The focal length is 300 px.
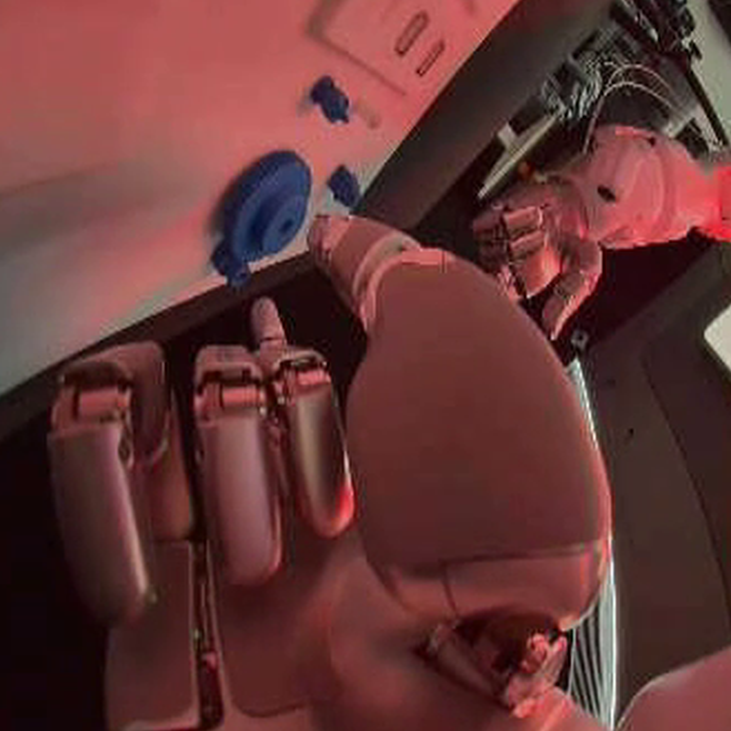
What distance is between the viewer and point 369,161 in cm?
23.2

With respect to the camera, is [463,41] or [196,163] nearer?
[196,163]

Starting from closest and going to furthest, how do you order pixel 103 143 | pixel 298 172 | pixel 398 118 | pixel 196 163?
pixel 103 143, pixel 196 163, pixel 298 172, pixel 398 118

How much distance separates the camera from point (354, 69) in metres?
0.125

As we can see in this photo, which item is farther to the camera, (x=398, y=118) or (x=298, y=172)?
(x=398, y=118)

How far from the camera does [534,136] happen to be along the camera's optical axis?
3.777 ft

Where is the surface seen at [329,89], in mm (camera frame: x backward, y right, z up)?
(-119, -17, 107)

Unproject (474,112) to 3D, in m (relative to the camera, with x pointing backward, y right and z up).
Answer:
(-0.313, 0.144, 0.257)

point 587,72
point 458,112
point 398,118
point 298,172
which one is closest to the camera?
point 298,172

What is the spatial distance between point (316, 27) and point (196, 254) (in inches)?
4.89

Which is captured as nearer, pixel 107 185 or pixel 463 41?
pixel 107 185

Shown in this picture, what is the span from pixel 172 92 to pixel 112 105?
22 millimetres

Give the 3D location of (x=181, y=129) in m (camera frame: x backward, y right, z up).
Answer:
(-0.086, -0.072, 0.071)

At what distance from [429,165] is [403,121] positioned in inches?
7.44

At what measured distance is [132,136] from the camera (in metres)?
0.072

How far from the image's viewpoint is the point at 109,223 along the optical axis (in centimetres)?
9.1

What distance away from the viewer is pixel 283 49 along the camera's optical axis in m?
0.089

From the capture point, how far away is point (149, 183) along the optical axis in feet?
0.310

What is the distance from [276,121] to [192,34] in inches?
2.54

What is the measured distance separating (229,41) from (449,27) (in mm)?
137

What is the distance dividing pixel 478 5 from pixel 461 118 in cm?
18.7

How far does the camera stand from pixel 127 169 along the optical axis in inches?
3.17

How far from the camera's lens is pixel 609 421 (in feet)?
6.054
